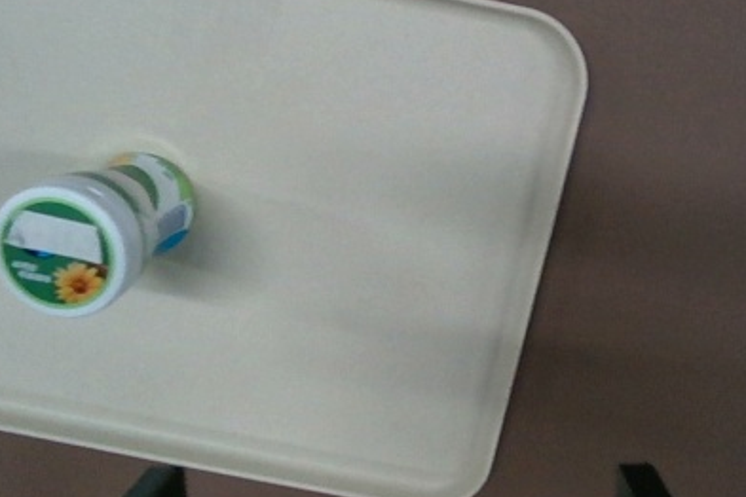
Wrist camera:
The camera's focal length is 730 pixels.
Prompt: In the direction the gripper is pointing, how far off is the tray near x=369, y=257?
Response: Approximately 9 inches.

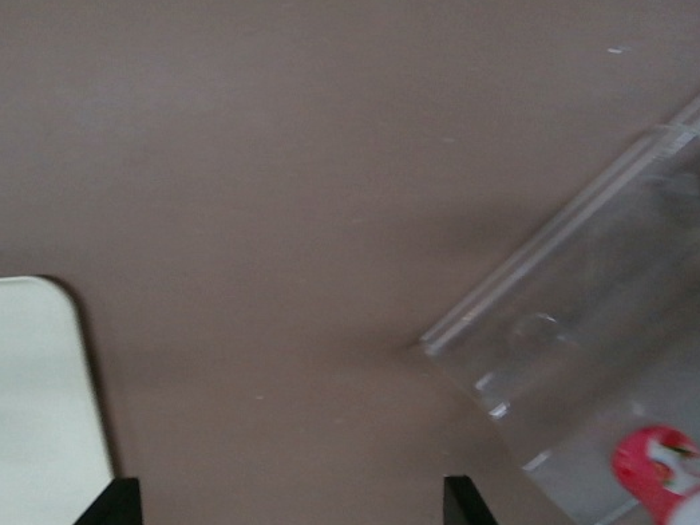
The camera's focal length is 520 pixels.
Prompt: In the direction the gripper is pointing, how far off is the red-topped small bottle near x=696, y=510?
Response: Approximately 4 inches.

